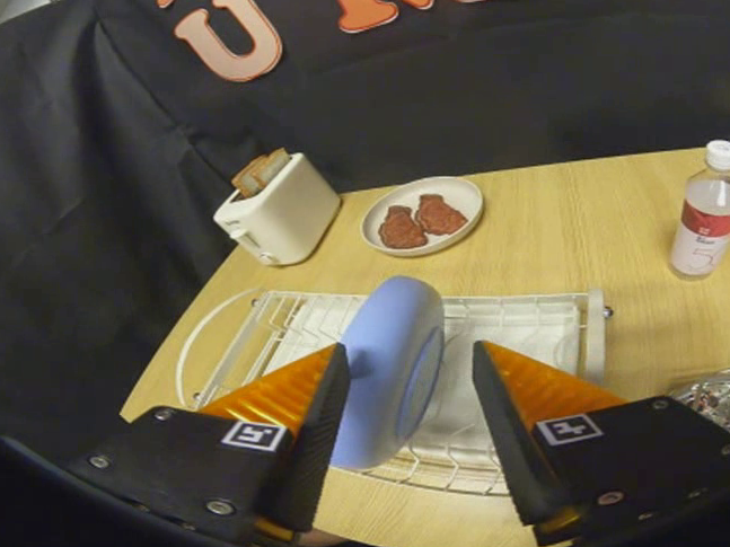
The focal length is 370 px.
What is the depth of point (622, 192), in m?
0.438
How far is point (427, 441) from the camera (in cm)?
28.6
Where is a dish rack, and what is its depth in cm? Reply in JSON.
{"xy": [547, 327], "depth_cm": 31.8}
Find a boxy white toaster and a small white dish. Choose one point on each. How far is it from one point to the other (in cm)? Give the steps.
Boxy white toaster: pixel (276, 222), depth ≈ 54.5 cm
Small white dish: pixel (457, 188), depth ≈ 57.0 cm
Gap across the image ≈ 28.5 cm
Depth gap = 57.0 - 54.5 = 2.5 cm
Total distance = sqrt(gap across the image^2 + depth gap^2) = sqrt(28.5^2 + 2.5^2) = 28.6 cm
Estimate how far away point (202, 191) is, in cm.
90.9
